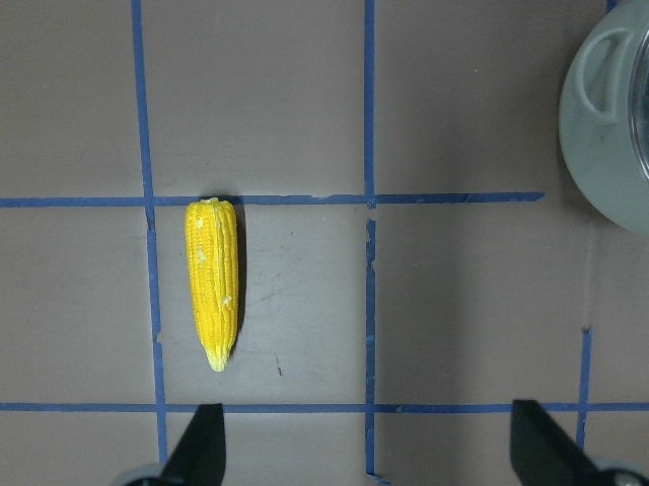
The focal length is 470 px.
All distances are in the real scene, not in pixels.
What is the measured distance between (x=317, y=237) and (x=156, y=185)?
0.183 metres

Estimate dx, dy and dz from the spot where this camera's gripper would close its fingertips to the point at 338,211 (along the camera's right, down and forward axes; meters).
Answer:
(-0.002, -0.092, 0.345)

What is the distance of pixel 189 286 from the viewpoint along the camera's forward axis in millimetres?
523

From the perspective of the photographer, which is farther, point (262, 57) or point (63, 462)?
point (63, 462)

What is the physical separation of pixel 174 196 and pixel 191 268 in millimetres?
85

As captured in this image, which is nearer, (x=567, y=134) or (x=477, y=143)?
(x=567, y=134)

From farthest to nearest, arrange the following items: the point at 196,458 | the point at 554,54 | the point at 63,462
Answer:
the point at 63,462, the point at 554,54, the point at 196,458

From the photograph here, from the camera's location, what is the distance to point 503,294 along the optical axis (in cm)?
51.4

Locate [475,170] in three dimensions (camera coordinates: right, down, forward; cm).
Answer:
(15.4, -7.6, 49.5)

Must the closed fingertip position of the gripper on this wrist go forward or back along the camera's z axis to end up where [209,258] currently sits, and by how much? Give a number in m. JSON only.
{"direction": "forward", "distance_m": 0.310}

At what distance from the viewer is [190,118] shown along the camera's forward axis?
49.4cm

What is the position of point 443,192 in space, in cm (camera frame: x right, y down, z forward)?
(12.2, -5.2, 50.0)

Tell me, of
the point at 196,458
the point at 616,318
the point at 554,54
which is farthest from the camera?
the point at 616,318

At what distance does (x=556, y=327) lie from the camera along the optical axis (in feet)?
1.698

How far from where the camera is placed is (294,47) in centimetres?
48.1

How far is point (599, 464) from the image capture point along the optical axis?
1.772 feet

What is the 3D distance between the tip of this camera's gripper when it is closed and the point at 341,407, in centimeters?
40.0

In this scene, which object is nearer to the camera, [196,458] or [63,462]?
[196,458]

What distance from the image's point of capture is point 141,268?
1.707 ft

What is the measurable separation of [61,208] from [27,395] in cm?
22.7

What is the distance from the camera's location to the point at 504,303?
515 millimetres

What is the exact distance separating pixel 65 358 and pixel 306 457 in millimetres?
301

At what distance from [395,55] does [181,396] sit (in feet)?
1.461

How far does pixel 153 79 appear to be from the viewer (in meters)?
0.488

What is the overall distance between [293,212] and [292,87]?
130 mm

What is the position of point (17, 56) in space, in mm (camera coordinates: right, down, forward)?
(-325, -195, 487)

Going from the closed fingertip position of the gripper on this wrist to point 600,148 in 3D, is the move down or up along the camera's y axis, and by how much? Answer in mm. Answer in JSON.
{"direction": "up", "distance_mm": 138}
